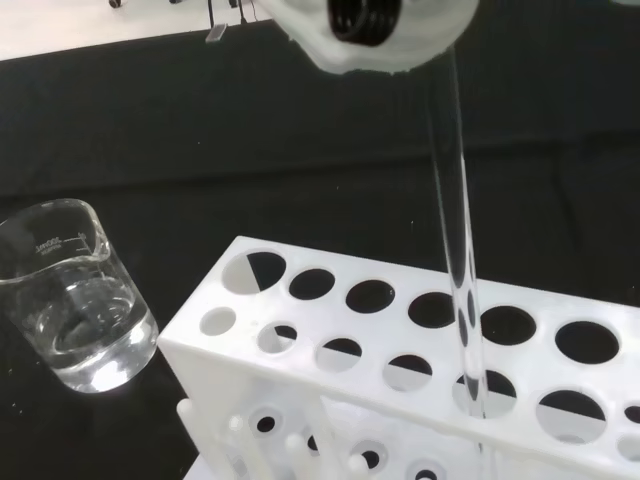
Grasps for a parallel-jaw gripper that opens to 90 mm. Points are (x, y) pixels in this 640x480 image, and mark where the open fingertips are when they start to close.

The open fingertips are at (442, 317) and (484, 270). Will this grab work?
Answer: No

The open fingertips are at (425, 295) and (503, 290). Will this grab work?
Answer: Yes

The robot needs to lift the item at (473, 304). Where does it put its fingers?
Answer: [[396, 302], [535, 287]]

